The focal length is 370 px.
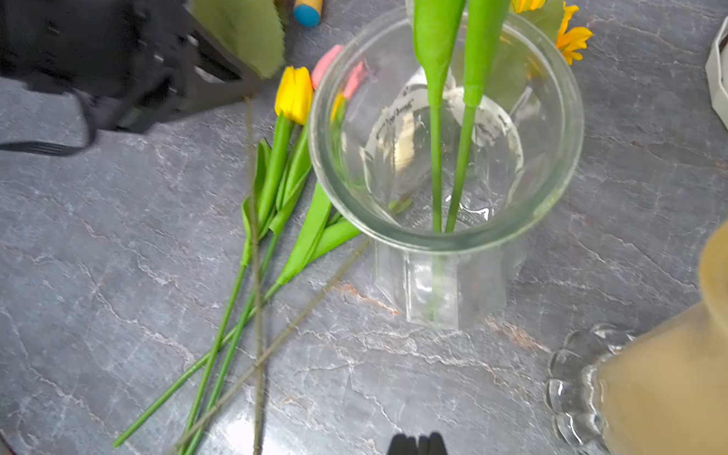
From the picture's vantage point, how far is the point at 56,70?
219 mm

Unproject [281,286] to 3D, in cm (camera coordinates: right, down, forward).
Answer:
(-6.6, 4.6, 31.4)

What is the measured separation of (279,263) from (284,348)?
0.066 metres

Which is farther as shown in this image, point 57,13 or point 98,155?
point 98,155

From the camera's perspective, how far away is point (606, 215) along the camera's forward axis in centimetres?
27.4

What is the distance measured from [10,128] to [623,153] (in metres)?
0.590

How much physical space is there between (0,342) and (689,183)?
587mm

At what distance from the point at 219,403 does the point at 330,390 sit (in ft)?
0.286

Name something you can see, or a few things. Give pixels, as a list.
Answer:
- clear vase (446, 239)

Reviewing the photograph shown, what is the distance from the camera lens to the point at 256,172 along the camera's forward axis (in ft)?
1.122

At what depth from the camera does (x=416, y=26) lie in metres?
0.134

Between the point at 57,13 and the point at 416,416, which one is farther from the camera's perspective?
the point at 416,416

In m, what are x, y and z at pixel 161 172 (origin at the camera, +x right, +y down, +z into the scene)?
(-0.185, -0.047, 0.376)

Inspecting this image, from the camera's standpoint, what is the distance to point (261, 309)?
311 mm

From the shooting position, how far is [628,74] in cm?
30.7

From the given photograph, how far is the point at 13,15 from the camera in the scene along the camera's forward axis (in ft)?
0.672

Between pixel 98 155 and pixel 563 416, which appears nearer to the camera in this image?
pixel 563 416

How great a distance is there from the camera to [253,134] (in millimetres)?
369
